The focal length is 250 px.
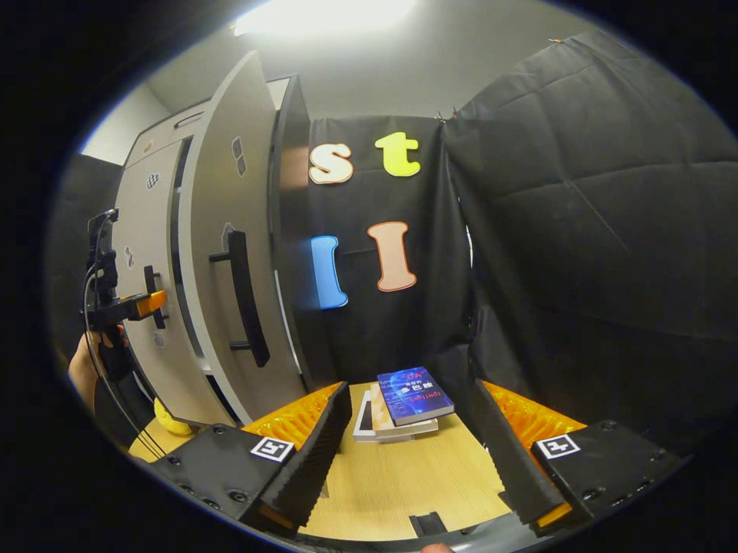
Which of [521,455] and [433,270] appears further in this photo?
[433,270]

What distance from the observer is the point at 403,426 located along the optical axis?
46.1 centimetres

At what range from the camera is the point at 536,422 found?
0.072 metres

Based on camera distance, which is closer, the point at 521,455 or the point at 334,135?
the point at 521,455

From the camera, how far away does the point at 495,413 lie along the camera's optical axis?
0.291 feet

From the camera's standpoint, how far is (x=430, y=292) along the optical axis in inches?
36.54

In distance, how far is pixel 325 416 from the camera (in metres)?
0.104

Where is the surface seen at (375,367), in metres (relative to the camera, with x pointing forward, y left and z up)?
(0.917, -0.016, -0.403)

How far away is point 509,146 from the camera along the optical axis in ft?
1.953

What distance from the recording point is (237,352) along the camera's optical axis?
21.3cm

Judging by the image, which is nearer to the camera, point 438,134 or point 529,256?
point 529,256

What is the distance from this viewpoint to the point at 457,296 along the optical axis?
2.956 feet

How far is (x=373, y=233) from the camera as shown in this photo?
3.009ft

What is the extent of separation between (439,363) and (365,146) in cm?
106.3

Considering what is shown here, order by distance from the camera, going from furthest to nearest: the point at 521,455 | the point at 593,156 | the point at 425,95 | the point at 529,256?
the point at 425,95 > the point at 529,256 > the point at 593,156 > the point at 521,455

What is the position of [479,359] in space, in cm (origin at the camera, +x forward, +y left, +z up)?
(80.8, -39.8, -35.3)

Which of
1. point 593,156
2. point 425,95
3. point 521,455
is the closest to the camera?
point 521,455

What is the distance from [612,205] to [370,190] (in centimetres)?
81.8

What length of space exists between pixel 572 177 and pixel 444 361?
0.843 meters

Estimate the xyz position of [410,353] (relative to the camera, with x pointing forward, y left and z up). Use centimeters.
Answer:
(92.1, -15.3, -34.3)

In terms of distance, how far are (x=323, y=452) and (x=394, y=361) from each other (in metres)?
0.889

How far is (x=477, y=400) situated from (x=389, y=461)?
473 millimetres

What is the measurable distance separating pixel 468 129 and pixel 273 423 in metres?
1.111
